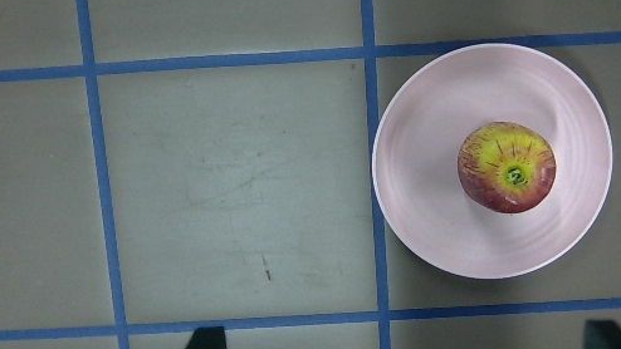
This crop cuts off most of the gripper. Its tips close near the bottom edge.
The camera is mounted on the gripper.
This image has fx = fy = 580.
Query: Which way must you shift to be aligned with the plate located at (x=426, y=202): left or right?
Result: right
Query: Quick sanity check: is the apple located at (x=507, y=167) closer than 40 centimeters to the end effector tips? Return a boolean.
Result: true
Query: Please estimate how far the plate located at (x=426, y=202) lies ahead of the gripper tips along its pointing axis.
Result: 346 millimeters
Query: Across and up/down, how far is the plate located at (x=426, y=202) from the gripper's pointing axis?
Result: right by 50 millimeters, down by 44 millimeters
